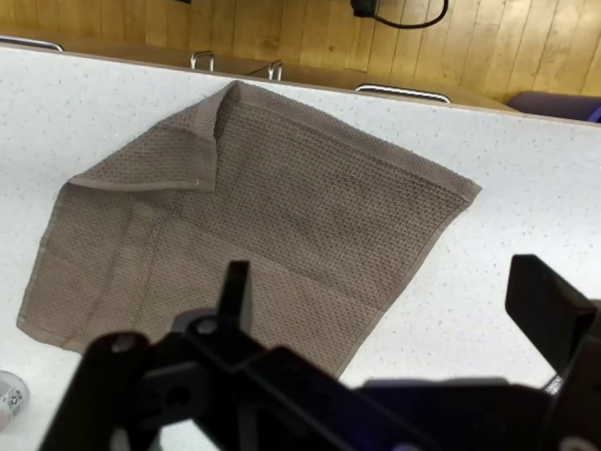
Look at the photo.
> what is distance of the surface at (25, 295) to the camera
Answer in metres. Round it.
The range from the camera to the surface at (25, 295) is 0.51 metres.
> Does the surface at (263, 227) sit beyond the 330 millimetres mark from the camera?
yes
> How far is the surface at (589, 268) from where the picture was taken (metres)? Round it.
Along the camera's viewing axis, the surface at (589, 268) is 0.45 metres out.
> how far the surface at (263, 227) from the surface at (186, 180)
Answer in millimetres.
The direct distance between the surface at (263, 227) and the surface at (186, 180) works out to 84 millimetres.
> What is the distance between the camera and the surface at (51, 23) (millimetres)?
The surface at (51, 23) has a depth from the camera of 1243 millimetres.
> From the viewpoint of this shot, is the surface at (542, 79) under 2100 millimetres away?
yes
